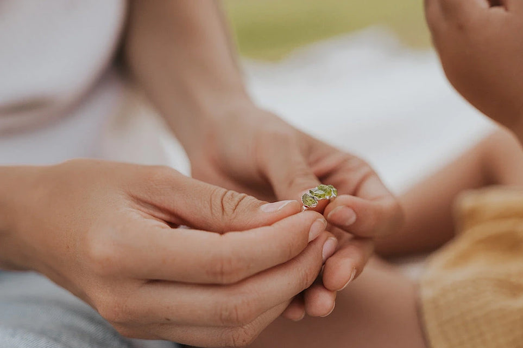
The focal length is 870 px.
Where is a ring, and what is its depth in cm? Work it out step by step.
Location: (318, 195)
Opposite edges: (301, 203), (335, 188)
Size in the image = √((335 − 301)² + (203 − 188)²) = 37 px
True size ≈ 1.4 cm
Depth = focal length × true size / size in the image = 870 × 1.4 / 37 = 32.9 cm
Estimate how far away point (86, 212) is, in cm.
30.0
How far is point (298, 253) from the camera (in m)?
0.30
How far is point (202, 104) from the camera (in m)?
0.42
